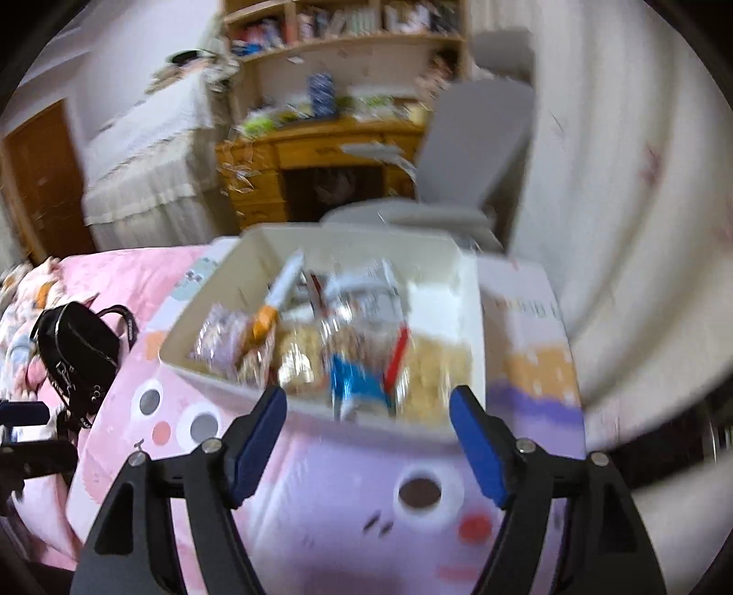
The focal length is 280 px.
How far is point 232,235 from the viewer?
146.8cm

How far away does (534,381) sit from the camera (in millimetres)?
285

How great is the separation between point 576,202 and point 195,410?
2.063 feet

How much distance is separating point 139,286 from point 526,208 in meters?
1.06

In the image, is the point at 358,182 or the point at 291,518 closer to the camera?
the point at 291,518

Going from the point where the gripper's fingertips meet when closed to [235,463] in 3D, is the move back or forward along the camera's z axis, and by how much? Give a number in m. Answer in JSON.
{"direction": "back", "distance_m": 0.064}

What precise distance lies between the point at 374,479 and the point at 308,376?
0.12m

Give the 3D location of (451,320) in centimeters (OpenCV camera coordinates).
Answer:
(10.8, 0.7, 35.4)

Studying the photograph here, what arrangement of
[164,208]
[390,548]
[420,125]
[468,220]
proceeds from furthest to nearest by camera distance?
1. [164,208]
2. [420,125]
3. [468,220]
4. [390,548]

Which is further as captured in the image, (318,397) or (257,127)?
(257,127)

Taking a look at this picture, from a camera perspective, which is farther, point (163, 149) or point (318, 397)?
point (163, 149)

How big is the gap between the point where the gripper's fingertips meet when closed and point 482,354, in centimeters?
12.8

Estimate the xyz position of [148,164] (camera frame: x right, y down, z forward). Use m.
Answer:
(-1.239, -0.848, 1.041)

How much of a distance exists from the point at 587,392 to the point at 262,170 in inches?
55.42

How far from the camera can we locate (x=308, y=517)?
0.21 m

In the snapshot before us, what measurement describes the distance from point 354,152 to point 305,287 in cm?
72.5

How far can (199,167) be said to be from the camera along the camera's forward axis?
1.11 metres

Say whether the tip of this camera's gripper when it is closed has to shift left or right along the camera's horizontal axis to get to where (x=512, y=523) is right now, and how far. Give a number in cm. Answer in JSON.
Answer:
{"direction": "right", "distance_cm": 3.3}

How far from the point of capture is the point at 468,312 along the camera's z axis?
0.29 m

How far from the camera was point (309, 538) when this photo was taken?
0.632 feet

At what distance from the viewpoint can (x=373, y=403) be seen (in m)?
0.21

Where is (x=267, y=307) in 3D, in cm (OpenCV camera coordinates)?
(-10.9, -0.8, 29.0)

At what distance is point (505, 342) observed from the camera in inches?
12.86

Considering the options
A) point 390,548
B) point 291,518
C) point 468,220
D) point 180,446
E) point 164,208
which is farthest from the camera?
point 164,208

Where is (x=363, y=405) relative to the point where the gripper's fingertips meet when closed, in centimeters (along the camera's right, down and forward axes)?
(-0.5, 3.0, 7.0)

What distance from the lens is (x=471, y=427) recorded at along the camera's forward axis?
0.294 ft

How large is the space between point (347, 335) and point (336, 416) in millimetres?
87
